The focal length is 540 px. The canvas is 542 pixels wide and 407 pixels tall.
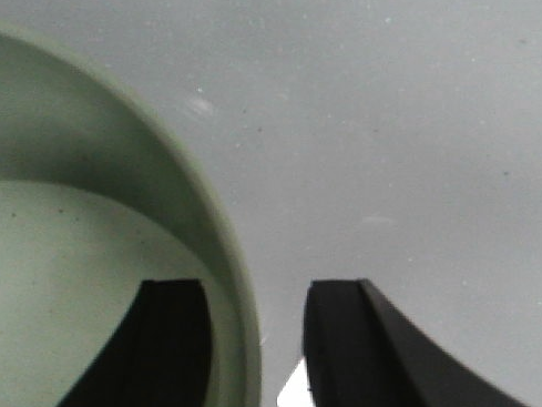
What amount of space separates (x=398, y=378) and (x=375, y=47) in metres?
0.096

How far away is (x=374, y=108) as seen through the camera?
15.1cm

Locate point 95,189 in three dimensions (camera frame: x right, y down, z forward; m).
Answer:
(-0.049, -0.004, 0.151)

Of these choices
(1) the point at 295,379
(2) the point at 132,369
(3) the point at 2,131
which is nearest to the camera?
(2) the point at 132,369

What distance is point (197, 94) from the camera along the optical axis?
0.153 meters

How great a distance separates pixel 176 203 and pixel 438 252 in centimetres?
7.3

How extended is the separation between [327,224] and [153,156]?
0.052 m

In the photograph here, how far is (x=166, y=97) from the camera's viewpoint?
0.501 feet

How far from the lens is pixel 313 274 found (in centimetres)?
15.7

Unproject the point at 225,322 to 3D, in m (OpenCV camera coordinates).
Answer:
(-0.013, 0.033, 0.155)

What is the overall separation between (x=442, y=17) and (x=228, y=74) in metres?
0.060

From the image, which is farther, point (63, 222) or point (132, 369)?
point (63, 222)

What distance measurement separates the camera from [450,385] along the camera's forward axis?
0.255 ft

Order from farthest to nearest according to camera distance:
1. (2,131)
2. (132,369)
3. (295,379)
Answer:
(295,379) → (2,131) → (132,369)

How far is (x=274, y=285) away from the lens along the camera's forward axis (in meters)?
0.158

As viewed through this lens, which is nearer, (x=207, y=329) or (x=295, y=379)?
(x=207, y=329)

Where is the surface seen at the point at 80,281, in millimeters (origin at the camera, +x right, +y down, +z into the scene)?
(-54, 22, 154)

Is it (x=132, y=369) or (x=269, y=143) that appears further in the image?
(x=269, y=143)

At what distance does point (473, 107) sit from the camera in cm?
14.9

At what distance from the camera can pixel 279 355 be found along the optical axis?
0.160 metres

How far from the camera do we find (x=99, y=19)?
152 mm

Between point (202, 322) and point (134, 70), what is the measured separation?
8.5 cm
